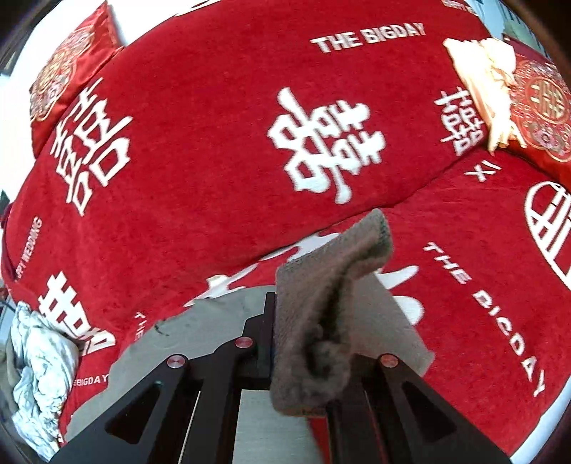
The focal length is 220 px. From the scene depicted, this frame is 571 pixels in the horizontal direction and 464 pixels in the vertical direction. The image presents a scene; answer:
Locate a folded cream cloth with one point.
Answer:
(478, 86)

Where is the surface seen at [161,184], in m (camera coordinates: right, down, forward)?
(-0.194, -0.097, 0.313)

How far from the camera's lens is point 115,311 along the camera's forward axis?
1.308 feet

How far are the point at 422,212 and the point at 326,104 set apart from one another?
260 mm

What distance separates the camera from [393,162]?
33.5cm

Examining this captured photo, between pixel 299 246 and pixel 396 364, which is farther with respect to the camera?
pixel 299 246

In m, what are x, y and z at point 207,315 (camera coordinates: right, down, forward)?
(-0.126, 0.126, 0.355)

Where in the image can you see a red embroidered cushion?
(539, 107)

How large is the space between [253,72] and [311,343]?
380 mm

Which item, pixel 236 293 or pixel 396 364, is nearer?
pixel 396 364

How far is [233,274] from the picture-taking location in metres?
0.429

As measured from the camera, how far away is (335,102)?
1.003ft

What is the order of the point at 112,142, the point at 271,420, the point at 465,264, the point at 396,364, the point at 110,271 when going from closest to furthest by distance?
the point at 396,364 < the point at 271,420 < the point at 465,264 < the point at 112,142 < the point at 110,271

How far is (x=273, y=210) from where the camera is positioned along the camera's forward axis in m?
0.342

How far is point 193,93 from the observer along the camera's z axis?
27.6 cm

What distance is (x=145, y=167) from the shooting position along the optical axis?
30.3cm

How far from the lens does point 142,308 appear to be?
16.89 inches

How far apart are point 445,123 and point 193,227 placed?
52.7 centimetres

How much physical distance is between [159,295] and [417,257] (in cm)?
48.3
